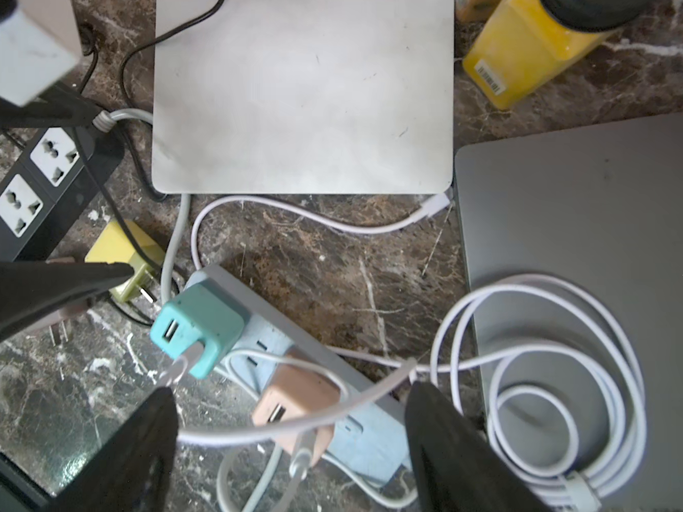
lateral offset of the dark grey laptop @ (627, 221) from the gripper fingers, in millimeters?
About 197 millimeters to the right.
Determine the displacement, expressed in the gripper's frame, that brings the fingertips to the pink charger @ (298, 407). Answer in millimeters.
You'd move 2 millimeters to the right, 75 millimeters down and 53 millimeters forward.
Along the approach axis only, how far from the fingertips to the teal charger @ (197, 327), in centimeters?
Roughly 7.5 centimeters.
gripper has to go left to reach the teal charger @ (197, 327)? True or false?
True
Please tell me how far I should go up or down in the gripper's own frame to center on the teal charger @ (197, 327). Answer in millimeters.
The up/down move of the end effector in its own frame that lines it up with the teal charger @ (197, 327) is 47 millimeters down.
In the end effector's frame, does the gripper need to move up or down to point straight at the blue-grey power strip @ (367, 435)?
Move the gripper down.
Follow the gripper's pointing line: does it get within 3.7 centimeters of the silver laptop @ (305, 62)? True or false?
False
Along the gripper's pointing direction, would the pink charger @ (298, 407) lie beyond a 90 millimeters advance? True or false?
False
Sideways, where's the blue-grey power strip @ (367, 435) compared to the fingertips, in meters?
Just about 0.046 meters to the right.
